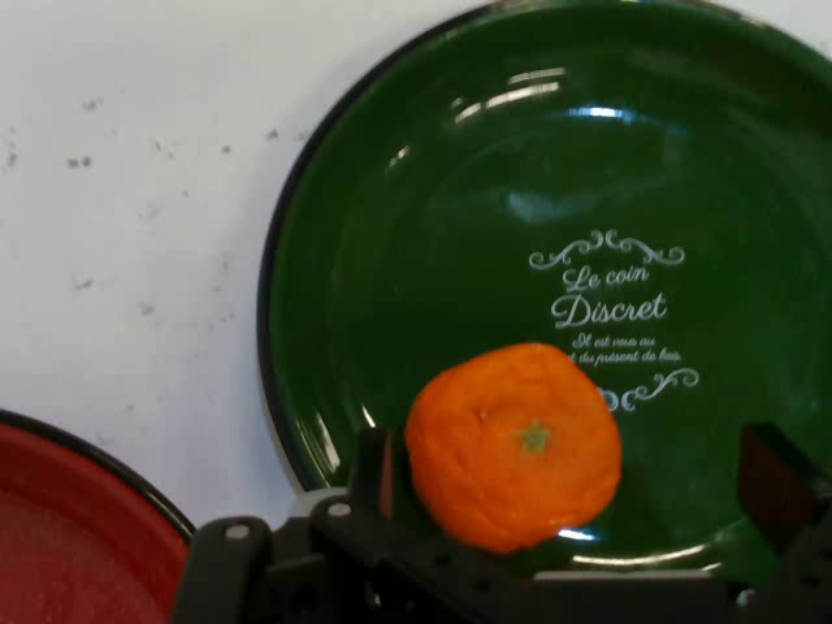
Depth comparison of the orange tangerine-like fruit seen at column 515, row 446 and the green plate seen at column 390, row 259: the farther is the green plate.
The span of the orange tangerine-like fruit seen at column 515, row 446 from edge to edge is 0.060m.
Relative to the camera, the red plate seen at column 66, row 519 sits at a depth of 0.242m.
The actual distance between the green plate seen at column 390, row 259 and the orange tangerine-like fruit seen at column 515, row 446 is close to 0.091m.
